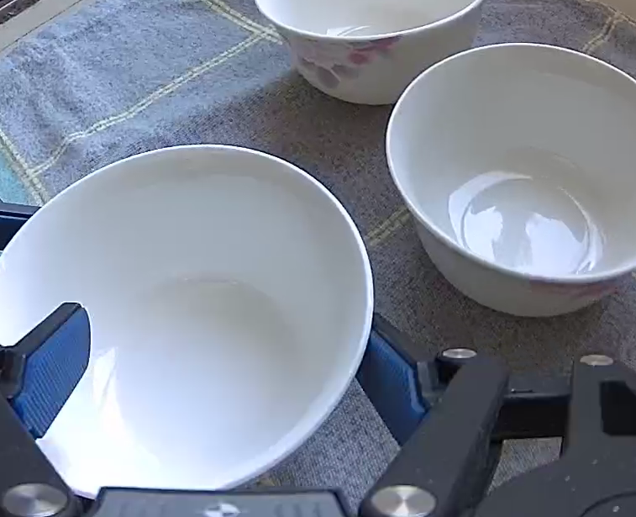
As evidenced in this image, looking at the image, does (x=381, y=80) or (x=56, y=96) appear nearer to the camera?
(x=381, y=80)

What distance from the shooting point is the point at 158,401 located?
0.170 metres

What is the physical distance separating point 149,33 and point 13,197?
0.140 m

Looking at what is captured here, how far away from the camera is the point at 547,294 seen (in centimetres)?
18.7

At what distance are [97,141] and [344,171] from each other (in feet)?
0.411

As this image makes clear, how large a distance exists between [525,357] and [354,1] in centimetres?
20.5

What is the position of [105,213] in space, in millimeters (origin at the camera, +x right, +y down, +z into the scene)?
(-63, -13, 178)

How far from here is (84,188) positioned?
173 millimetres

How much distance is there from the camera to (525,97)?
0.239 m

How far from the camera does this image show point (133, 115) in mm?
312

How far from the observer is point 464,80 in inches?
9.25

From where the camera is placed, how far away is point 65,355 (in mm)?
126

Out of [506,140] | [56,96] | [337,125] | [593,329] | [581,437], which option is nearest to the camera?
[581,437]

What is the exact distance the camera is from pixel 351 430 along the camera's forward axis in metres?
0.208

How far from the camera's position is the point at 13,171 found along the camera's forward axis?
0.296 metres

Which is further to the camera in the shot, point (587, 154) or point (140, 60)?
point (140, 60)

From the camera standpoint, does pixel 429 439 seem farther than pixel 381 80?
No

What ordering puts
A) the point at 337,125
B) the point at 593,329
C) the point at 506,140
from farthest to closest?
the point at 337,125
the point at 506,140
the point at 593,329

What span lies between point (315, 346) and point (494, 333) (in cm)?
9.1

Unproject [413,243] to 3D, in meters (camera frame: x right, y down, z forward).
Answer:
(0.038, -0.006, 0.249)

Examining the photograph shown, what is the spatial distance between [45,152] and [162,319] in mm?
169

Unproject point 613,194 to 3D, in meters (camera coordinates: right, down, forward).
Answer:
(0.118, -0.022, 0.228)
